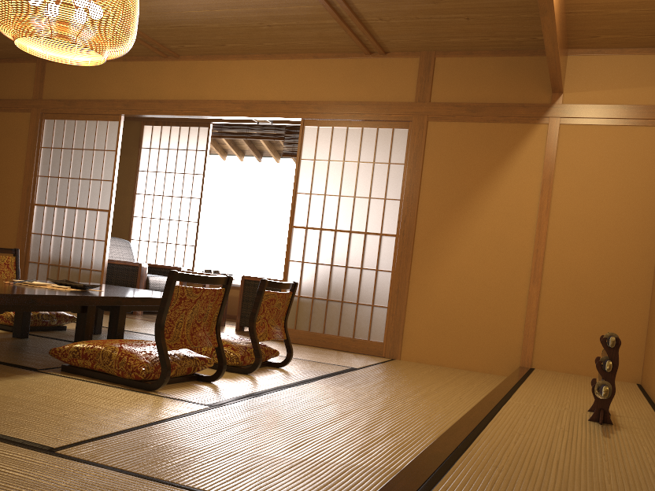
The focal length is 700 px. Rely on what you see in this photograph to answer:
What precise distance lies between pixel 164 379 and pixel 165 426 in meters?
0.61

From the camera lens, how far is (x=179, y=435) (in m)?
2.32

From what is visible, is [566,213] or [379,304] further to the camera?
[379,304]

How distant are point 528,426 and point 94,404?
170 centimetres

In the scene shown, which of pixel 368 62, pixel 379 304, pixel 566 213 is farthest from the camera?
pixel 379 304

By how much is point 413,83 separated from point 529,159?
1.13 meters

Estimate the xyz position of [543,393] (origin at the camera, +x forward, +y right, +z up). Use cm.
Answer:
(385, 119, -82)

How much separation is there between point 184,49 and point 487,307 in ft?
11.5

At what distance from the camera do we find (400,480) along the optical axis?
5.81 ft

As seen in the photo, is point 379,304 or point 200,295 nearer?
point 200,295

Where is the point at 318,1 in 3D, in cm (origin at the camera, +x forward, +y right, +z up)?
(495, -7, 170)

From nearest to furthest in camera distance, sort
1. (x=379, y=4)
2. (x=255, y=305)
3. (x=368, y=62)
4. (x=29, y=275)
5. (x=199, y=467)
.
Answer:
(x=199, y=467) < (x=255, y=305) < (x=379, y=4) < (x=368, y=62) < (x=29, y=275)

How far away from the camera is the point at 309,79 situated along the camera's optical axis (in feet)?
20.0

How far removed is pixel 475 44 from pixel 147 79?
3.09m

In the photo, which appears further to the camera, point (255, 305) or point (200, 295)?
point (255, 305)

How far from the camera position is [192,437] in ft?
7.61

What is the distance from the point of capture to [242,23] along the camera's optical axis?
18.2 ft

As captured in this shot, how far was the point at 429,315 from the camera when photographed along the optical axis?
5.57 metres

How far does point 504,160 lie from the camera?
5.48 metres

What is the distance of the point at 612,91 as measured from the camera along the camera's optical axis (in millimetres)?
5253

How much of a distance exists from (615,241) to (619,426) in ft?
7.92

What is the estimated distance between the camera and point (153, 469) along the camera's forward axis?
1906mm

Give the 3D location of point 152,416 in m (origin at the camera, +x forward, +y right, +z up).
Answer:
(2.55, -0.65, -0.64)
